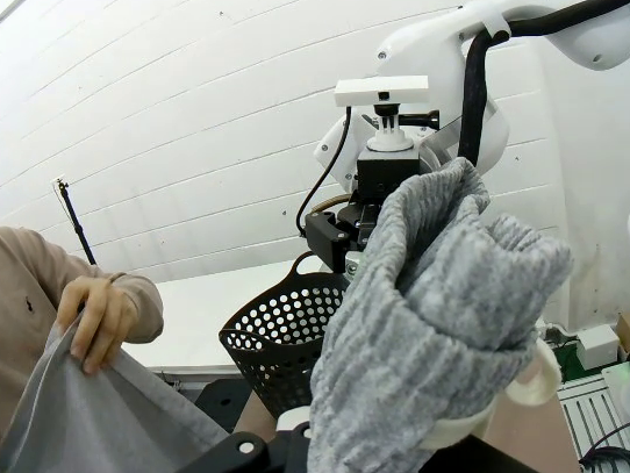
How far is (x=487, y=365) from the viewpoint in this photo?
0.216ft

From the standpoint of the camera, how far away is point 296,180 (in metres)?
1.761

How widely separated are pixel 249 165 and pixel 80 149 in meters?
0.943

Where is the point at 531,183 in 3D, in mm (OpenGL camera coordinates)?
(864, 216, -1516)

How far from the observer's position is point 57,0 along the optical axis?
5.290 ft

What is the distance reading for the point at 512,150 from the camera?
149.9cm

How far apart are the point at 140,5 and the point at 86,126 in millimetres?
667

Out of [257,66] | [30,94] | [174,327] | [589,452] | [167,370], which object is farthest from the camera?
[30,94]

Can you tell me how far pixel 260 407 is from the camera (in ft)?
2.543

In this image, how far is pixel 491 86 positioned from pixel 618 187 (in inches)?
26.72

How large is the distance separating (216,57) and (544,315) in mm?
1839

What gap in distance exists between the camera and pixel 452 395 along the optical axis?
0.224 ft

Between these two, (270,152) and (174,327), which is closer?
(174,327)

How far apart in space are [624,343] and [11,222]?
330.5cm

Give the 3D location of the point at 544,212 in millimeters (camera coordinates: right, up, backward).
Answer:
(934, 104, -1535)

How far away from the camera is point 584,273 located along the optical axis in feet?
5.066

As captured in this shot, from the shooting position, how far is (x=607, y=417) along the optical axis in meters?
0.615

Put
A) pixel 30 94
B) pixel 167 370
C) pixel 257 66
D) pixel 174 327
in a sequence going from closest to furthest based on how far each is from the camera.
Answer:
pixel 167 370, pixel 174 327, pixel 257 66, pixel 30 94

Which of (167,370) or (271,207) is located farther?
(271,207)

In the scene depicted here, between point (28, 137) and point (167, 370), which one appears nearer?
point (167, 370)

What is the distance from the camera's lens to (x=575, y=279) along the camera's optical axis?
156.2 cm

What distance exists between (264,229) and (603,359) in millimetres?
1538

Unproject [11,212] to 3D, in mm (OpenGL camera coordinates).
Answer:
(-1915, 169, -2166)
